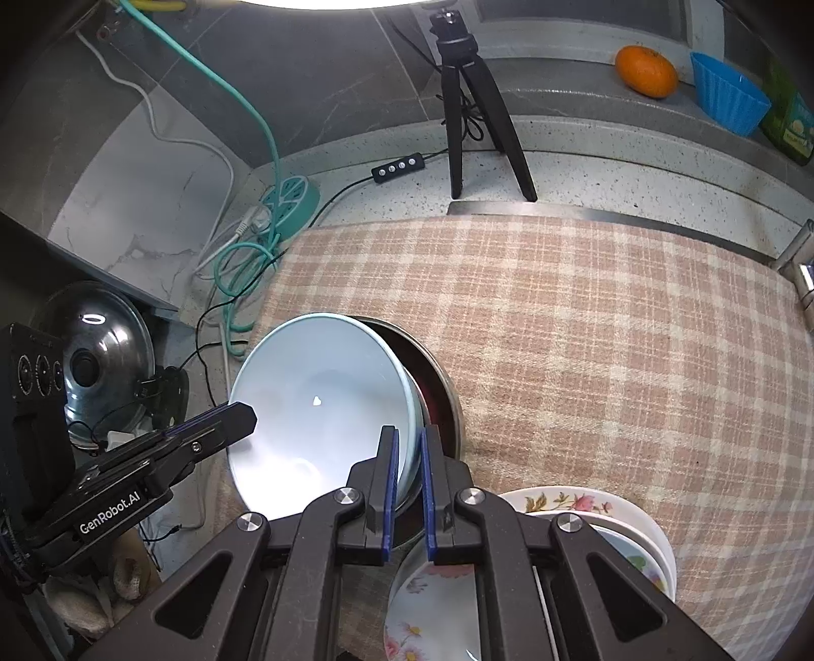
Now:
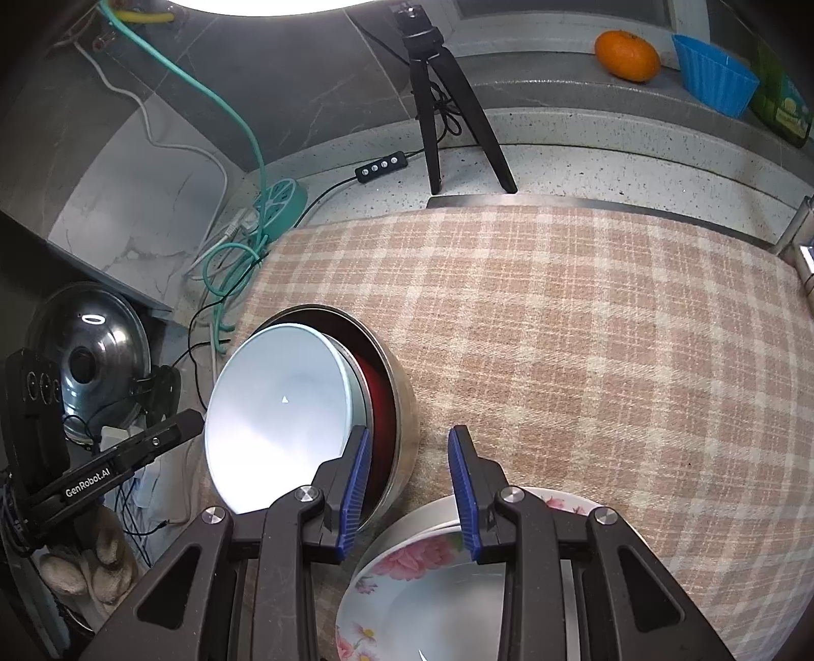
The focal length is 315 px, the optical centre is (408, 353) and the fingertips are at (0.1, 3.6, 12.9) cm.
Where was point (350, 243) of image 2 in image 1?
[374, 246]
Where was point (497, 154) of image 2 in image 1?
[521, 162]
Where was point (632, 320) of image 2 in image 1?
[649, 332]
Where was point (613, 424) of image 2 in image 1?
[632, 427]
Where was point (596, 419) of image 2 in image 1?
[618, 423]
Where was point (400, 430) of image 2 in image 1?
[458, 439]
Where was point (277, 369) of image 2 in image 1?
[309, 366]
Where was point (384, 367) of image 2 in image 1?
[434, 370]
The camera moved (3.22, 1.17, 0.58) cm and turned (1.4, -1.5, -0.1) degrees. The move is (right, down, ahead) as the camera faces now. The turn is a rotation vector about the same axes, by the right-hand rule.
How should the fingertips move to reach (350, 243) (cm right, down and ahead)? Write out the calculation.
Match in image 1: (374, 246)
Lens distortion: small
Without the rotation = (374, 246) rotated by (-1.4, 1.5, 0.1) degrees = (383, 255)
Disparity in x = 383 - 350 = 33 px
Pixels from centre = 383 - 408 = -25 px
Depth = (focal length * move right - pixels from centre * move ahead) / disparity = (315 * 3.22 - (-25) * 0.58) / 33 = (1014.3 - (-14.5)) / 33 = 1028.8 / 33 = 31.2 cm
Right of the camera: about -6.2 cm
Down from the camera: about -11.6 cm
From the fingertips = (right, down, depth) - fingertips = (-6.2, -11.6, 31.2) - (0.1, 3.6, 12.9) = (-6.3, -15.2, 18.3) cm
Between the fingers? no
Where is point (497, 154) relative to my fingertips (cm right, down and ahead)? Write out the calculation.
Match in image 1: (521, 162)
Lens distortion: too large to triangulate
Depth: about 24.5 cm
Right of the camera: about 8.4 cm
Down from the camera: about -18.8 cm
From the fingertips = (right, down, depth) - fingertips = (8.4, -18.8, 24.5) - (0.1, 3.6, 12.9) = (8.3, -22.4, 11.6) cm
Between the fingers? no
